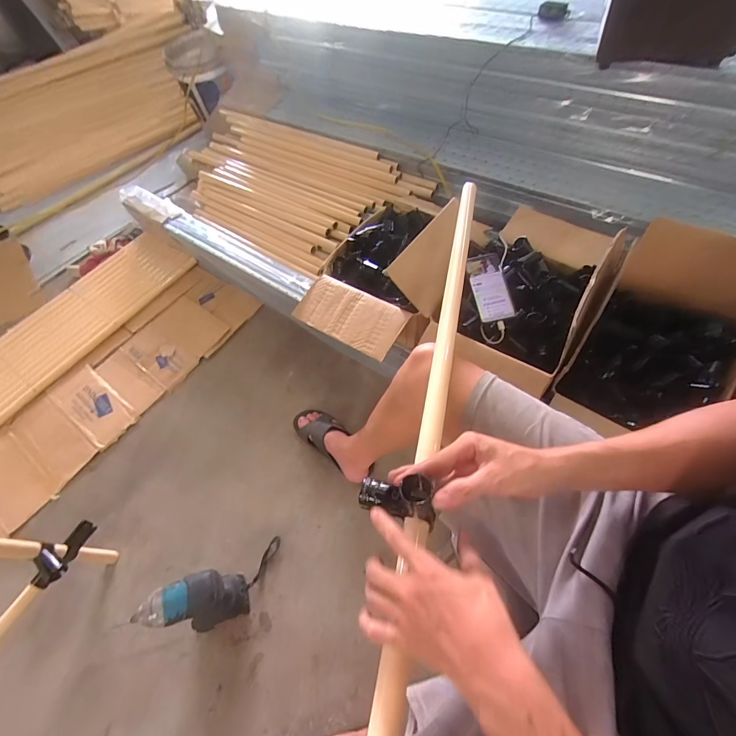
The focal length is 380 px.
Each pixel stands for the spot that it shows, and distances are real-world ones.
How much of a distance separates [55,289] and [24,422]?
21.80 inches

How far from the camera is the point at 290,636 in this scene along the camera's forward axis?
79.6 centimetres

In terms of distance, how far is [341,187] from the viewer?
1292 millimetres

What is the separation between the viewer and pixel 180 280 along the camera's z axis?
135.0cm

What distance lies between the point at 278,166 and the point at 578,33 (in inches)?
37.49

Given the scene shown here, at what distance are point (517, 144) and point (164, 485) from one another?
4.581ft

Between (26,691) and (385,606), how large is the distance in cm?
95.1

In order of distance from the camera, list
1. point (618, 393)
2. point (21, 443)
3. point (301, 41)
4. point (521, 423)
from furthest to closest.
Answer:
point (301, 41)
point (21, 443)
point (618, 393)
point (521, 423)

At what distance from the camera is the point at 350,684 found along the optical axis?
75.3 cm

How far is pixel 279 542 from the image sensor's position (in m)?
0.878

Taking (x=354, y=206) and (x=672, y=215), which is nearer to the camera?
(x=672, y=215)

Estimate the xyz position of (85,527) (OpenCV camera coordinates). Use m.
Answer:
(-0.586, 0.331, 0.790)

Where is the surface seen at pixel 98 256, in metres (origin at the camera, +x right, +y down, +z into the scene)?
(-1.004, -0.417, 1.418)

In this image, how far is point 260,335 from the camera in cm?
120.4

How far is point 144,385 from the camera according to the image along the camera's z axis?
44.63 inches

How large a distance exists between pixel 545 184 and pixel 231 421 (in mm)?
1126

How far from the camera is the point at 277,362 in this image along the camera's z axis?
1.167 meters

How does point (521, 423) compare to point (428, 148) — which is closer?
point (521, 423)

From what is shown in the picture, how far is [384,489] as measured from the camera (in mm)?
432

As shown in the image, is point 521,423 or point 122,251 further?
point 122,251

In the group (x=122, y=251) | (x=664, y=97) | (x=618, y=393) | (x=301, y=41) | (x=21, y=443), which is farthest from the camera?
(x=122, y=251)

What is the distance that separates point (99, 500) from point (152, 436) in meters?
0.193

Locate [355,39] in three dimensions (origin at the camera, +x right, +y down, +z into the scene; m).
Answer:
(-0.038, -1.017, 1.179)
